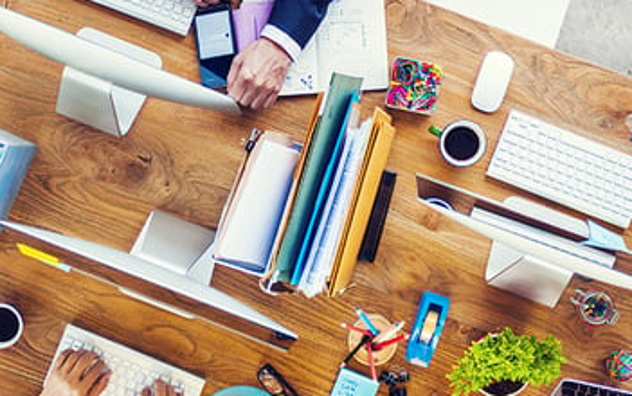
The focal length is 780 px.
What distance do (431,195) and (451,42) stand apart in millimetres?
357

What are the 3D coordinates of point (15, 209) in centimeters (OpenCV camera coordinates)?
(-64, 2, 164)

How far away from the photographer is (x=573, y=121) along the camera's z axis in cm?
173

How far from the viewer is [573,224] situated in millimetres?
1501

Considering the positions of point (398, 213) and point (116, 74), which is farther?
point (398, 213)

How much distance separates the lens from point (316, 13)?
1.65 metres

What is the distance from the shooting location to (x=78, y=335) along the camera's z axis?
5.34 ft

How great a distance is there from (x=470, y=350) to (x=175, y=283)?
0.62m

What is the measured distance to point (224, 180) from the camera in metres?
1.67

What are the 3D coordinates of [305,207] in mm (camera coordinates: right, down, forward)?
(-19, 16, 1314)

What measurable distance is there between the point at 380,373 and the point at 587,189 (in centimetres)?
59

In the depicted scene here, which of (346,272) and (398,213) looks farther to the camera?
(398,213)

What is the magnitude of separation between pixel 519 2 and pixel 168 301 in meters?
1.22

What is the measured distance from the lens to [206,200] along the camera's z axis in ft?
5.47

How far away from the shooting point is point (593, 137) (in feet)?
5.65

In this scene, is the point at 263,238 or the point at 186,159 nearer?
the point at 263,238

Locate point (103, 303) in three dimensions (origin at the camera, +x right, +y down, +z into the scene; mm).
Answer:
(-451, 223, 1646)

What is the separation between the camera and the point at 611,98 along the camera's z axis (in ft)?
5.69

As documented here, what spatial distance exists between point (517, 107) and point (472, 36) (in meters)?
0.18

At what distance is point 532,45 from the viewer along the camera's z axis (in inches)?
68.5

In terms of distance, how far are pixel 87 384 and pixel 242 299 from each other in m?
0.36
